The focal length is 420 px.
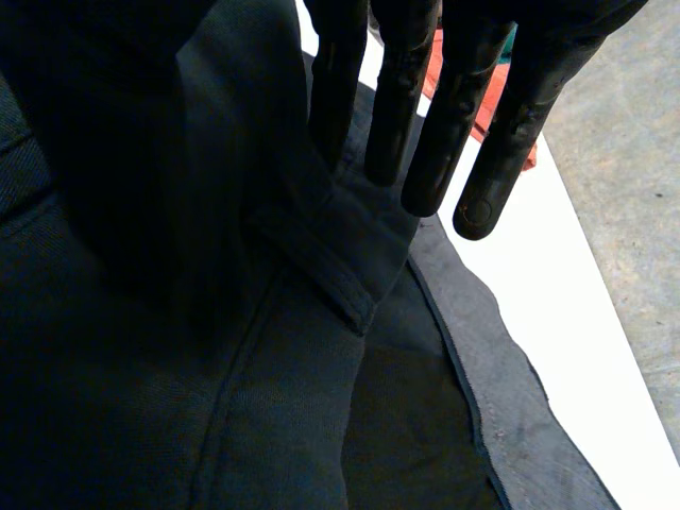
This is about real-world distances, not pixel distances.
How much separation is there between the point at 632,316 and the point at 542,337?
0.29m

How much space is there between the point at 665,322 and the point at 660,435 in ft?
0.44

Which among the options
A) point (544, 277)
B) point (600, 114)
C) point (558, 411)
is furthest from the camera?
point (600, 114)

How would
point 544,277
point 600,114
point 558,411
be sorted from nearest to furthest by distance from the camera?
1. point 558,411
2. point 544,277
3. point 600,114

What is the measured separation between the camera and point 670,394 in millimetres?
463

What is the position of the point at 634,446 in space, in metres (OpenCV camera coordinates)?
(0.259, 0.169, 0.360)

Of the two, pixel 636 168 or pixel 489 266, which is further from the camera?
pixel 636 168

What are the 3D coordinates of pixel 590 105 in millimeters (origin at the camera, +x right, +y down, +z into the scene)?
(413, -238, 675)

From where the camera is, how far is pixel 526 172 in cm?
50.9

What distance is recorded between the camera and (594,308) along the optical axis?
46.4cm

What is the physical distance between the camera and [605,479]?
0.29 metres

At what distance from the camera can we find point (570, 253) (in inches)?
19.24

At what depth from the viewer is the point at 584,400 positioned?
32.3cm

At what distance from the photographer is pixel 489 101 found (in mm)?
389

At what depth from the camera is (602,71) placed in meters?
0.68

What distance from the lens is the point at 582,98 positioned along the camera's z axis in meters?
0.69

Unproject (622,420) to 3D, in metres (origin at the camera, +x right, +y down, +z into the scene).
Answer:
(0.253, 0.149, 0.367)

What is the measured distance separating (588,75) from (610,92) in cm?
6.3

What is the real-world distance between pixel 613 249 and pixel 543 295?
0.955 feet

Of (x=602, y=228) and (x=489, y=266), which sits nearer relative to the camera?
(x=489, y=266)

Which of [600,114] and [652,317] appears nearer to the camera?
[652,317]

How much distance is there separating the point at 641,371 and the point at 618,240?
0.572ft

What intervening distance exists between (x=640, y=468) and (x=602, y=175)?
0.42 m
